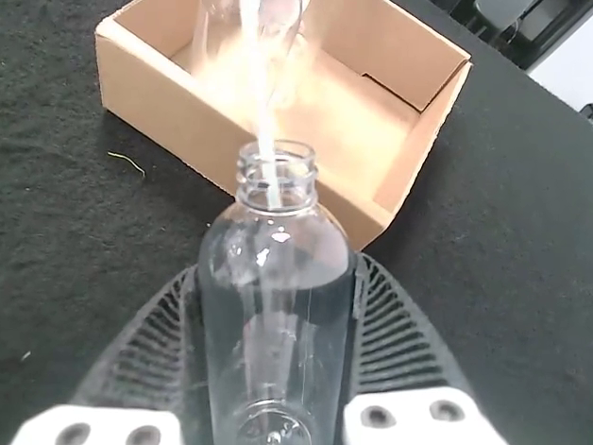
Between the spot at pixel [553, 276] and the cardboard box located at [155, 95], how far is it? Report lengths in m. 0.257 metres
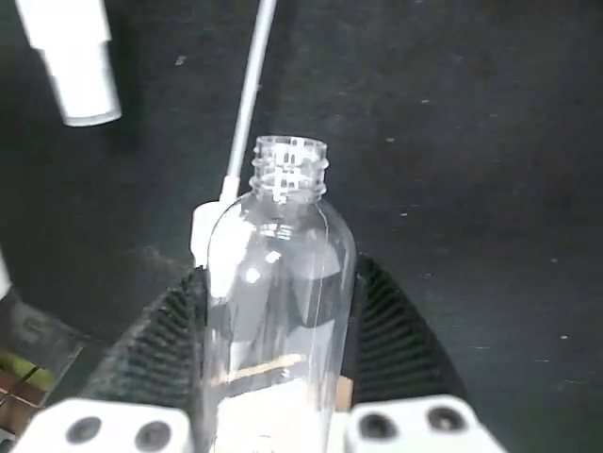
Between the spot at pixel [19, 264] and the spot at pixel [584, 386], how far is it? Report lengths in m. 0.277 metres
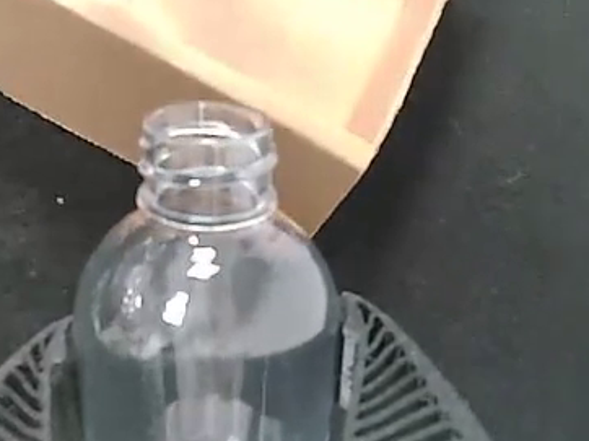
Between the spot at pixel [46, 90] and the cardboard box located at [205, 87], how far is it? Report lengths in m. 0.055 metres
